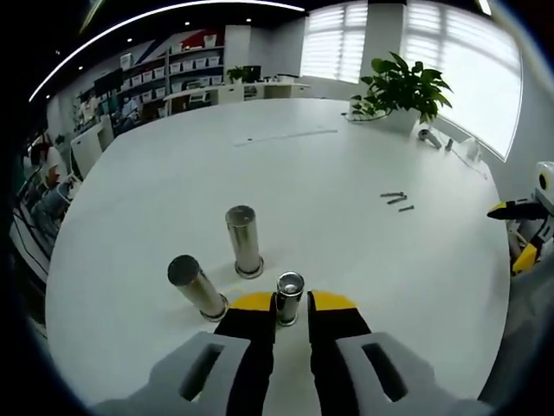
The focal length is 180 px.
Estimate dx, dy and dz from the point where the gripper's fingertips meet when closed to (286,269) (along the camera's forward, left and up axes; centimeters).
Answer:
(4.0, 0.6, 0.7)

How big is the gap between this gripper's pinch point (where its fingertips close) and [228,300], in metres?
0.056

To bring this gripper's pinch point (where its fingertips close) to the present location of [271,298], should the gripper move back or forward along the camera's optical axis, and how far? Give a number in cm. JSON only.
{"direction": "back", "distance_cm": 1.8}

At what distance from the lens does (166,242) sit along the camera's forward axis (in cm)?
16.3

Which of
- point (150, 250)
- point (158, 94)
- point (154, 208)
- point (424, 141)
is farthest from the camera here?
point (158, 94)

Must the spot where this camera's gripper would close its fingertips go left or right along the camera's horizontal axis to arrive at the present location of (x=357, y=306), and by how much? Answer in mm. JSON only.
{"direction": "right", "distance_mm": 54}

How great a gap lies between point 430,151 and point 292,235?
0.679m

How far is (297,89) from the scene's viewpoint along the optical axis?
102.24 inches

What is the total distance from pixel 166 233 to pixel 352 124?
0.635 metres

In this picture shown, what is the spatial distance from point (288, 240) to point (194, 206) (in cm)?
12.5

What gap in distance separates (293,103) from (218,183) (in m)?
0.739

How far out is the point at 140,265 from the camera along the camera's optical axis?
0.136m

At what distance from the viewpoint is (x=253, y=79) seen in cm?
268.6

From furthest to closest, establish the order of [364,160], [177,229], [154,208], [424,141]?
1. [424,141]
2. [364,160]
3. [154,208]
4. [177,229]

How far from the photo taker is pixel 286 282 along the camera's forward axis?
9.6 cm

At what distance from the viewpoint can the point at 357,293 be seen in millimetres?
141

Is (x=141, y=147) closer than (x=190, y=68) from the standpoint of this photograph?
Yes

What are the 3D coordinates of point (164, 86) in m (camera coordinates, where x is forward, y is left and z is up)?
(2.906, 3.076, 3.077)

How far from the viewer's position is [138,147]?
0.362 m

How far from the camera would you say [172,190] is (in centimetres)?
22.8

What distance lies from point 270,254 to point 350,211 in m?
0.115

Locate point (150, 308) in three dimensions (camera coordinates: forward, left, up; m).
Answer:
(0.109, 0.121, -0.084)

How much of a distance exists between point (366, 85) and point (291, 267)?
3013mm

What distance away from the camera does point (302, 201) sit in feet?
0.745

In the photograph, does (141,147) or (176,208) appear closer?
(176,208)

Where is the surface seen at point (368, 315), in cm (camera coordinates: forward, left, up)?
(12.4, -6.6, -8.7)

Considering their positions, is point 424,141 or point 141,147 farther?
point 424,141
